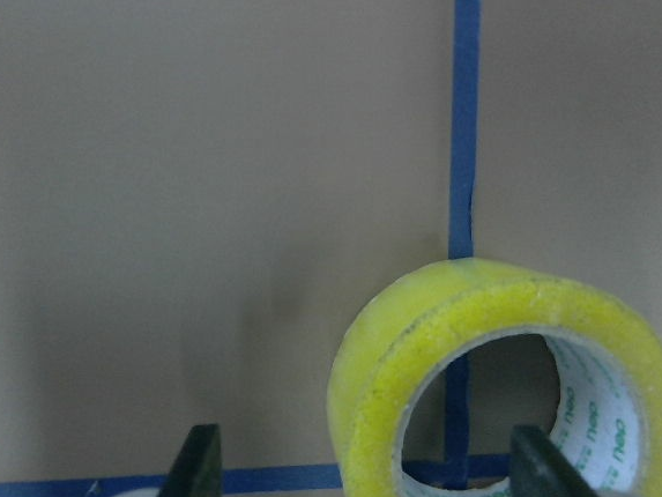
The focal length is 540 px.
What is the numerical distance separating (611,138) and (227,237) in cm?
15.3

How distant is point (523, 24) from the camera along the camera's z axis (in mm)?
203

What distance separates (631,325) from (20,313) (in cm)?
20.6

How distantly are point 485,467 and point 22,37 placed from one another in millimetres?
236

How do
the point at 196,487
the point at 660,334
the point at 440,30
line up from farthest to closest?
1. the point at 660,334
2. the point at 440,30
3. the point at 196,487

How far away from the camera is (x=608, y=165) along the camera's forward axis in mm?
211

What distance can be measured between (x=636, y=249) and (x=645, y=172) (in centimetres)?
3.0

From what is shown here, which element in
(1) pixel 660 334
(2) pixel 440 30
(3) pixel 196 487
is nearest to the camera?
(3) pixel 196 487

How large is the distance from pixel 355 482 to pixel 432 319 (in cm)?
5.4

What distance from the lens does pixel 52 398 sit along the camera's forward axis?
0.20 m

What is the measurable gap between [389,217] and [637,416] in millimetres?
104

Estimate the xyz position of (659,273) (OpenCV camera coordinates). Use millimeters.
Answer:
(132, 10, 218)

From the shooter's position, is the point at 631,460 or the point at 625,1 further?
the point at 625,1

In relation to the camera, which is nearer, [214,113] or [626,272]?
[214,113]

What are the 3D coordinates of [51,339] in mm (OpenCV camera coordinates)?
(-102, 33, 194)

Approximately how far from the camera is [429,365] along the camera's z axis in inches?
6.31

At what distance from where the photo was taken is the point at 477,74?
0.664 feet

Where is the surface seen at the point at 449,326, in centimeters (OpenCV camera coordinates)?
(3.5, 2.3, 16.0)

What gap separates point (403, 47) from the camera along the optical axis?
0.652 feet

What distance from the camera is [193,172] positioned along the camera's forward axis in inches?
7.65

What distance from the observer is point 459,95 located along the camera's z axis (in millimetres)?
202

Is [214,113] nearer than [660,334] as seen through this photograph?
Yes

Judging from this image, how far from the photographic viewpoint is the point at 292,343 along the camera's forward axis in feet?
0.67
